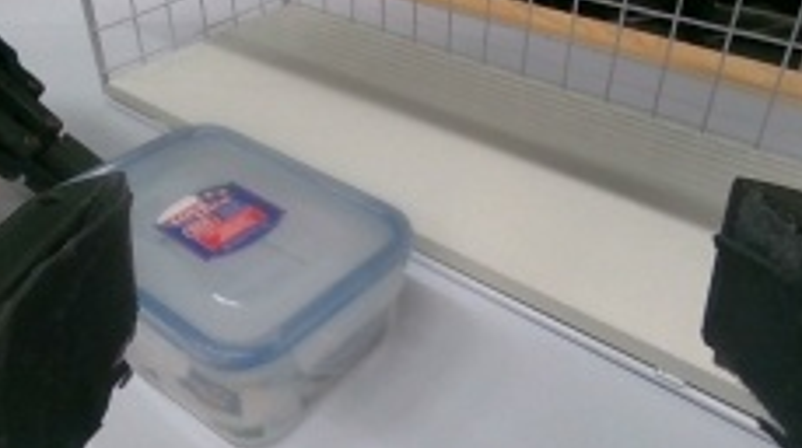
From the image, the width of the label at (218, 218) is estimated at 3.5 centimeters.
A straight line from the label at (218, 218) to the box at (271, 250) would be 2.7 centimeters long.
